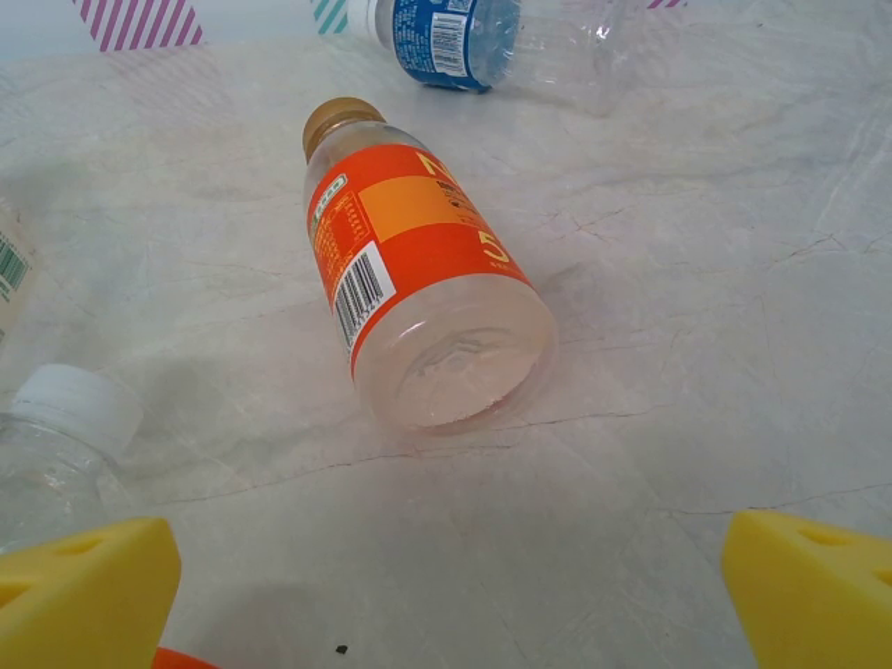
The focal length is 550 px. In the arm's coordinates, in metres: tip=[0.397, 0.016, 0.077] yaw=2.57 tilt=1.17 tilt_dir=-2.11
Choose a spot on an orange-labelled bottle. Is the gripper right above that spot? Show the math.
Orange-labelled bottle: at (418, 279)
Going straight down, the gripper lands at: (466, 633)
Gap right in the image ≈ -0.007 m
Gap up in the image ≈ 0.066 m
Image right, in the arm's axes = (cos(yaw), sin(yaw)) = (cos(2.57), sin(2.57)) = (-0.841, 0.541)
Image up, in the arm's axes = (-sin(yaw), cos(yaw)) = (-0.541, -0.841)
Move = gap right × image right + gap up × image up = -0.007 × (-0.841, 0.541) + 0.066 × (-0.541, -0.841) = (-0.030, -0.059) m
New position = tip + move = (0.397, 0.016) + (-0.030, -0.059) = (0.367, -0.043) m
Distance to move = √((-0.030)² + (-0.059)²) = 0.066 m
Lined up (within 0.02 m)? 0.066 ≥ 0.02, so no
